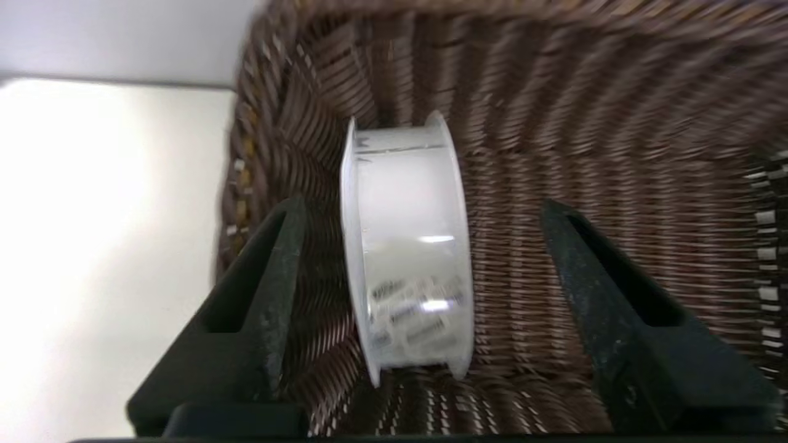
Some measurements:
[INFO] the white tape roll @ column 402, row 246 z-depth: 12.6 cm
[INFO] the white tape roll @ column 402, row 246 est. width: 3.9 cm
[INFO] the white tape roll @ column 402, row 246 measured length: 8.7 cm
